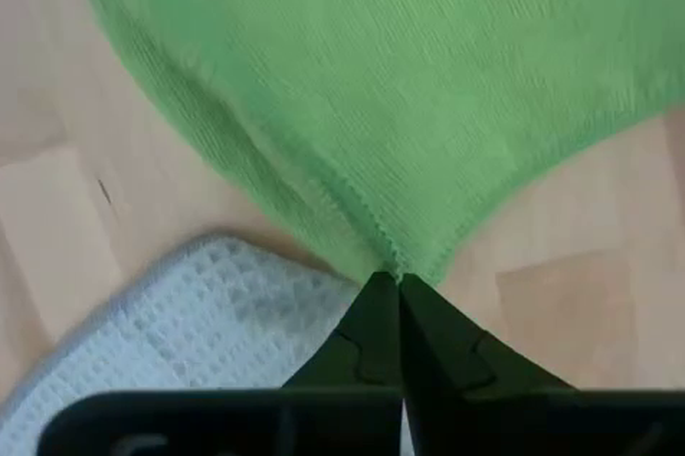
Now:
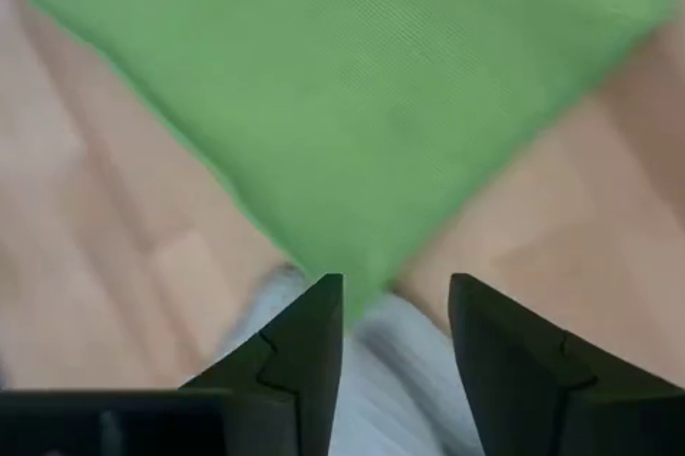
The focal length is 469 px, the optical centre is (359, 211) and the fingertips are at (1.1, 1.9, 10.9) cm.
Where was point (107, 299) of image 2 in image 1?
out of view
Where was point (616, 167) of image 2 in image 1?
[657, 196]
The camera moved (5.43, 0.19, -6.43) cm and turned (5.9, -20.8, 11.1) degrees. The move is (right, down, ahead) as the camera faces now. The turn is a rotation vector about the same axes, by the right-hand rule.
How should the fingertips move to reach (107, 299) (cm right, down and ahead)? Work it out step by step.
Match in image 1: out of view, so can't triangulate
Depth by eye ≈ 29.8 cm
Right of the camera ≈ -16.2 cm
Down from the camera ≈ 5.7 cm
Offset = (right, down, depth) - fingertips = (-16.2, 5.7, 29.8) - (1.1, 1.9, 10.9) = (-17.3, 3.8, 18.9) cm
Between the fingers? no
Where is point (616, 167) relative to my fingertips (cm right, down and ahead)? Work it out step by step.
Match in image 1: (657, 196)
Lens distortion: small
Without the rotation = (657, 196) rotated by (-5.9, 20.8, -11.1) degrees = (974, 147)
Parallax in x = 974 - 616 = 358 px
Pixels from centre = 974 - 359 = 615 px
Depth = (focal length * move right - pixels from centre * move ahead) / parallax = (469 * 5.43 - 615 * (-6.43)) / 358 = (2546.67 - (-3954.45)) / 358 = 6501.12 / 358 = 18.2 cm
Right of the camera = (x - centre x) * depth / focal length = (616 - 359) * 18.2 / 469 = 10.0 cm
Down from the camera = (y - centre y) * depth / focal length = (167 - 211) * 18.2 / 469 = -1.7 cm
Offset = (right, down, depth) - fingertips = (10.0, -1.7, 18.2) - (1.1, 1.9, 10.9) = (8.9, -3.6, 7.3) cm
Between the fingers? no
